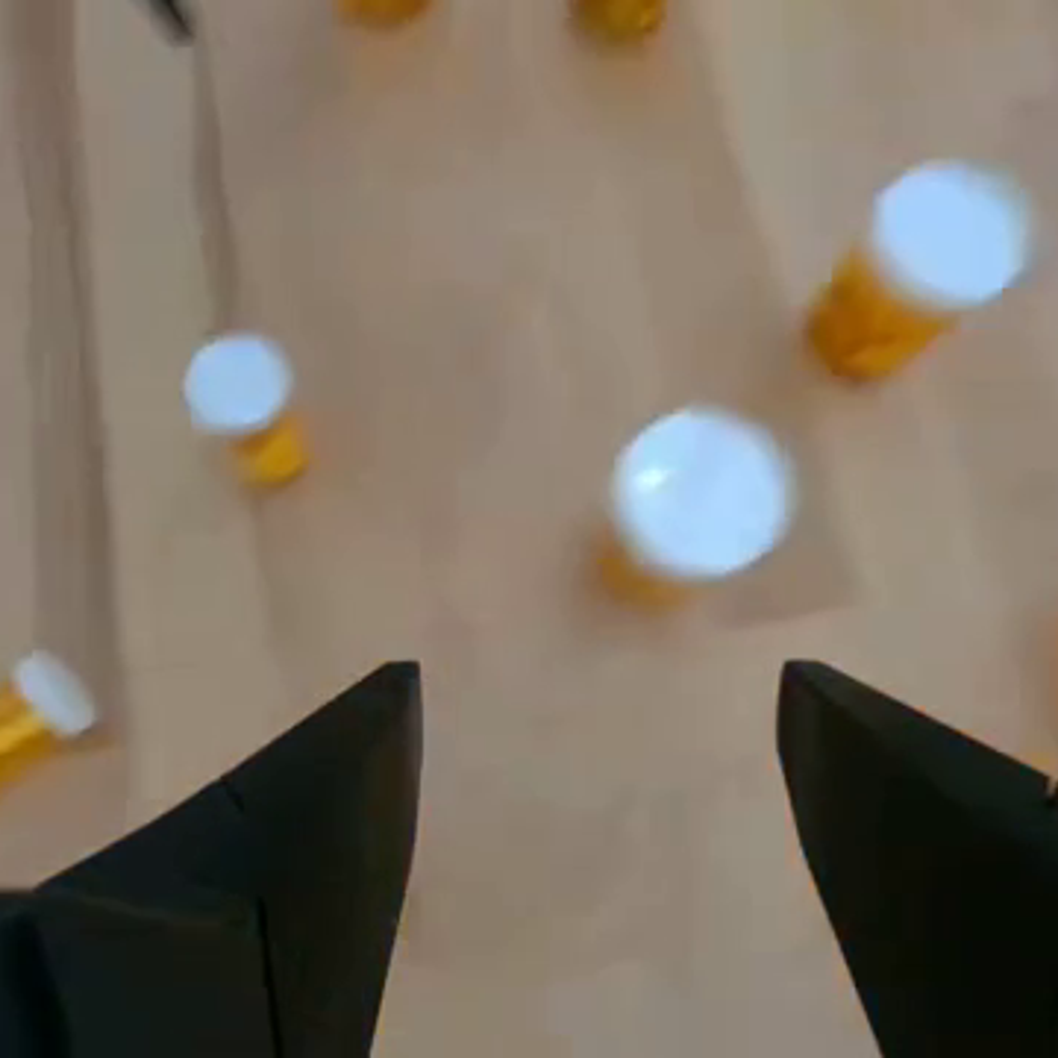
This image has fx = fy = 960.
Which edge should a side-to-side scan start from, right or left, if the bottle at (36,709) is meant to come ahead of the white ribbed cap at (239,380)?
Answer:
Left
Scanning the image like a line of Arabic text, which would you come to first, the white ribbed cap at (239,380) or the bottle at (36,709)?
Answer:
The white ribbed cap
